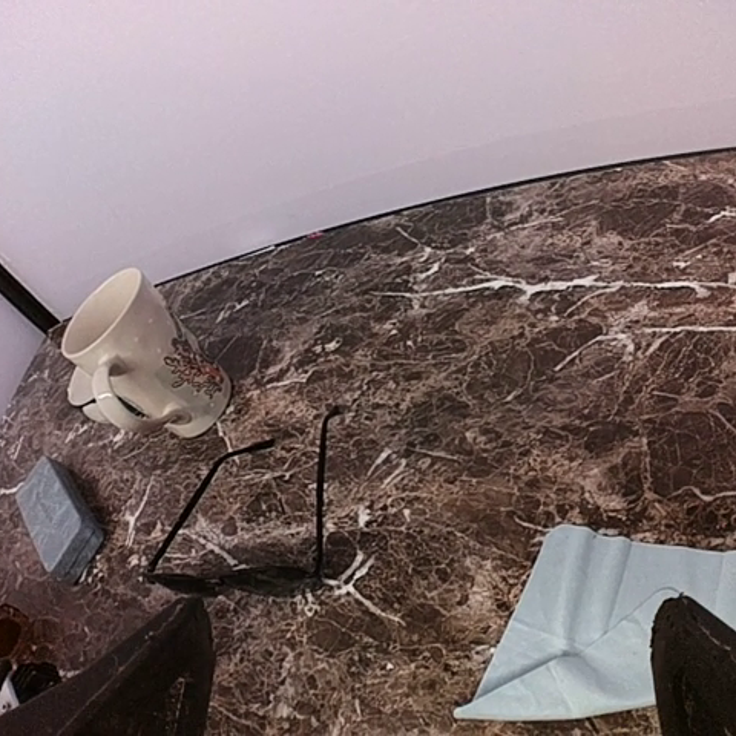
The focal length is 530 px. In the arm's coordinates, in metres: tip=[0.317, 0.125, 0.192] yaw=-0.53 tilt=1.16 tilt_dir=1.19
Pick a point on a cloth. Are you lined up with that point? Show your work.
Cloth: pixel (572, 652)
Where the gripper would land if lowered vertically: (552, 688)
Error right in the image ≈ 0.011 m
Error up in the image ≈ 0.019 m
Image right, in the arm's axes = (cos(yaw), sin(yaw)) = (cos(-0.53), sin(-0.53)) = (0.863, -0.506)
Image up, in the arm's axes = (-sin(yaw), cos(yaw)) = (0.506, 0.863)
Move = error right · image right + error up · image up = 0.011 · (0.863, -0.506) + 0.019 · (0.506, 0.863) = (0.019, 0.011) m
New position = tip + move = (0.317, 0.125) + (0.019, 0.011) = (0.336, 0.136) m
Distance to move = √(0.019² + 0.011²) = 0.022 m
Lined up (within 0.02 m)? 0.022 ≥ 0.02, so no
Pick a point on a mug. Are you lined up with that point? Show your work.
Mug: pixel (154, 379)
Where the gripper would land if lowered vertically: (552, 688)
Error right in the image ≈ -0.269 m
Error up in the image ≈ 0.214 m
Image right, in the arm's axes = (cos(yaw), sin(yaw)) = (cos(-0.53), sin(-0.53)) = (0.863, -0.506)
Image up, in the arm's axes = (-sin(yaw), cos(yaw)) = (0.506, 0.863)
Move = error right · image right + error up · image up = -0.269 · (0.863, -0.506) + 0.214 · (0.506, 0.863) = (-0.124, 0.321) m
New position = tip + move = (0.317, 0.125) + (-0.124, 0.321) = (0.193, 0.446) m
Distance to move = √((-0.124)² + 0.321²) = 0.344 m
Lined up (within 0.02 m)? 0.344 ≥ 0.02, so no
